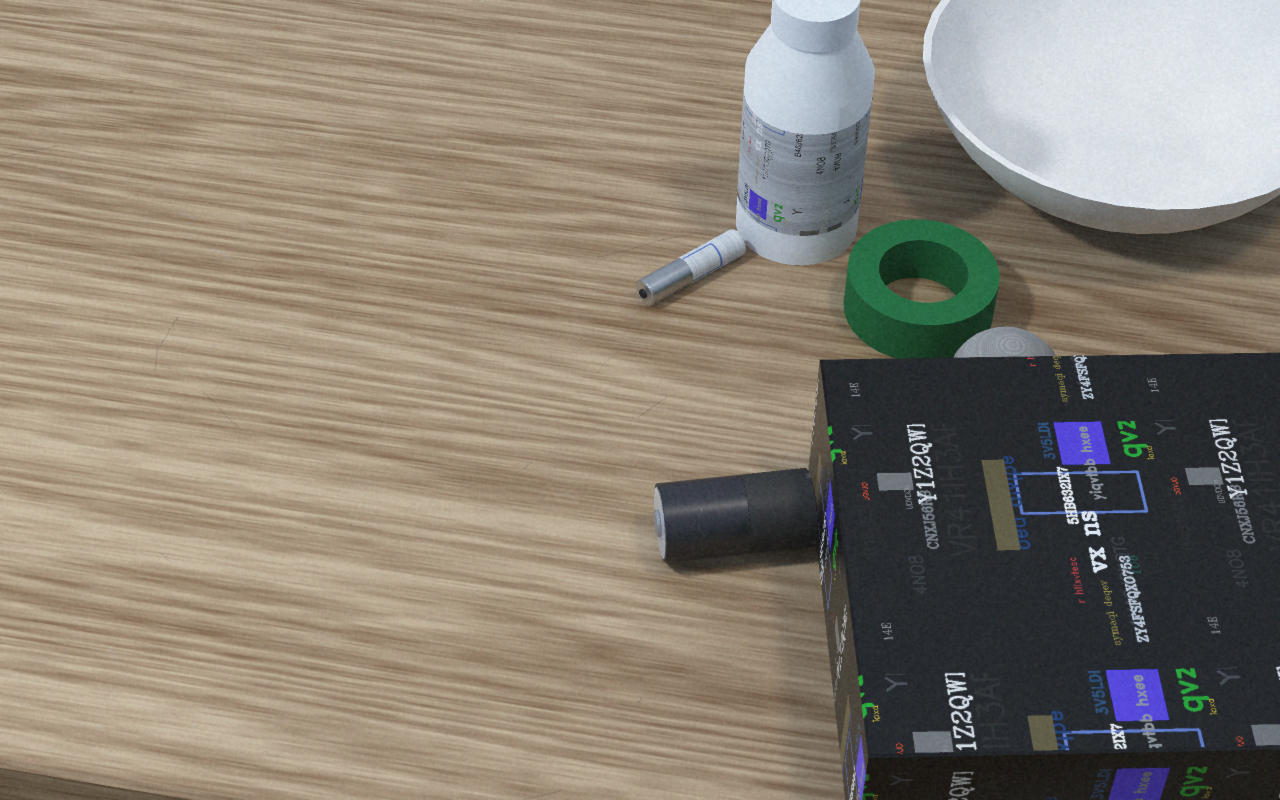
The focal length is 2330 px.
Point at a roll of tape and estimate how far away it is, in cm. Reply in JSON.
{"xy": [923, 259], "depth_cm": 84.8}
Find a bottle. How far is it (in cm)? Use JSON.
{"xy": [804, 132], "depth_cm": 81.2}
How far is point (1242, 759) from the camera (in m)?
0.65
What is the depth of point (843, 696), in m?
0.70
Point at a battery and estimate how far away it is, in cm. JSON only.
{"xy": [690, 267], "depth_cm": 84.4}
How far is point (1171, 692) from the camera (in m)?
0.66
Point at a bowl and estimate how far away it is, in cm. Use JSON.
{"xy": [1115, 105], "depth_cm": 91.7}
